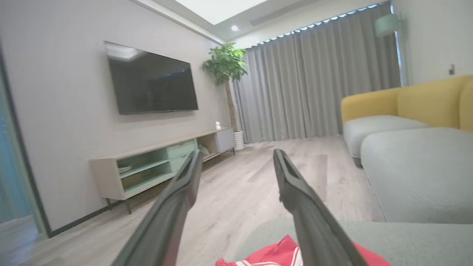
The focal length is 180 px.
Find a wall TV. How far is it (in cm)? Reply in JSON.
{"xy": [151, 85], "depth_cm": 211.3}
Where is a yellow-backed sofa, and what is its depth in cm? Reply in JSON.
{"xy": [406, 111], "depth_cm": 190.9}
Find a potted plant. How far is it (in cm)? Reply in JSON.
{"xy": [225, 67], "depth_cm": 314.2}
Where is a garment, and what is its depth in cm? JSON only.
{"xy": [273, 255], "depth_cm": 34.2}
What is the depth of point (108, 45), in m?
1.731
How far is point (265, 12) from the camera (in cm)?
306.0
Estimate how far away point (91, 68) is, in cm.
166.8
